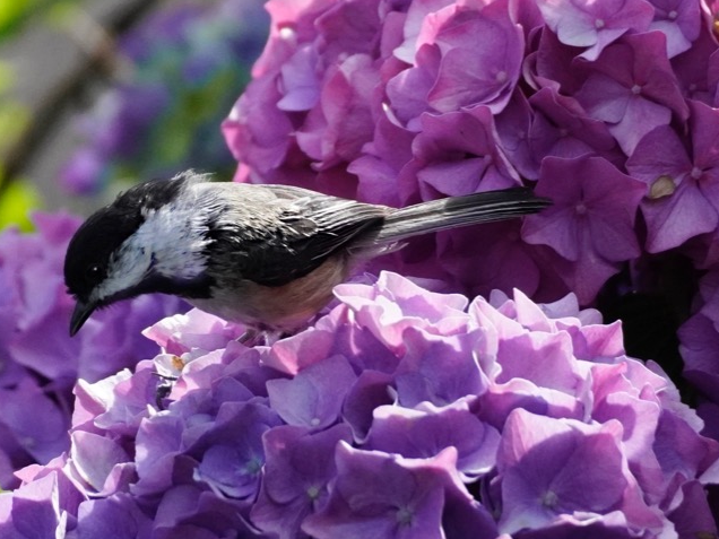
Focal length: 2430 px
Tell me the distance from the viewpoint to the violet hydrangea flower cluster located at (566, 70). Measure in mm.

approximately 569 mm

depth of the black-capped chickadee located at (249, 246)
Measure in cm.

approximately 62.6 cm

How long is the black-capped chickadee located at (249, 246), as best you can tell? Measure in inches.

approximately 4.9 in

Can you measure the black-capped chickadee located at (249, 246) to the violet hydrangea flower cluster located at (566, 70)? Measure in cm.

approximately 10.3 cm

